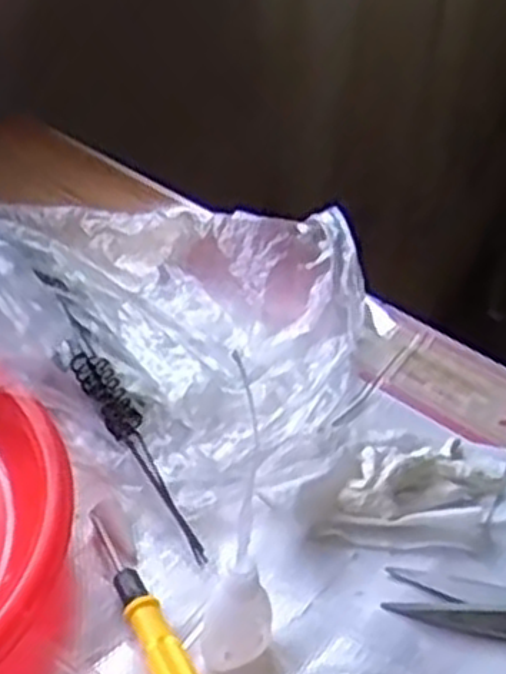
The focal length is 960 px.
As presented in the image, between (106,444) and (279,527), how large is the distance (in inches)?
4.28

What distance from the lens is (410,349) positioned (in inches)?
25.00

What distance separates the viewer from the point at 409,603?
1.528 feet

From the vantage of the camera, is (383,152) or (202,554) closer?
(202,554)

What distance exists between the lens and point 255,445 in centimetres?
49.3

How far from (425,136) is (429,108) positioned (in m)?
0.053

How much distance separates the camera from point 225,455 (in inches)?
19.40

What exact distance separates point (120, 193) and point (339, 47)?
1.990ft

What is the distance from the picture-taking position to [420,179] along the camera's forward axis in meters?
1.574

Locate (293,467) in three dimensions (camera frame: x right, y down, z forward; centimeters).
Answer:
(2.2, 7.0, 51.0)

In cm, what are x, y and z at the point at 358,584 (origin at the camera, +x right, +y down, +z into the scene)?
(5.4, 12.5, 47.6)

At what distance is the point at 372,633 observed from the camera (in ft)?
1.480

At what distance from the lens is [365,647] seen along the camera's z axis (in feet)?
1.454

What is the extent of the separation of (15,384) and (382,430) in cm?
21.0

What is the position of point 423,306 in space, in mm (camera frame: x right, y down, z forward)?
(344, -54, 1987)

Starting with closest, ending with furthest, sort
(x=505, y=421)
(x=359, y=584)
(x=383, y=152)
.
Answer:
(x=359, y=584) < (x=505, y=421) < (x=383, y=152)

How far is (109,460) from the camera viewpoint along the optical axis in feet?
1.685

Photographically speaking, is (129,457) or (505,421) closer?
(129,457)

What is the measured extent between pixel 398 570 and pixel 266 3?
914 mm

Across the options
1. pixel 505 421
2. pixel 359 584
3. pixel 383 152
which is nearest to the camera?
pixel 359 584

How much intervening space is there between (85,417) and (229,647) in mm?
164

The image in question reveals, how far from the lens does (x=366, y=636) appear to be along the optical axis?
45.0 cm

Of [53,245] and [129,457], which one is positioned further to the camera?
[53,245]
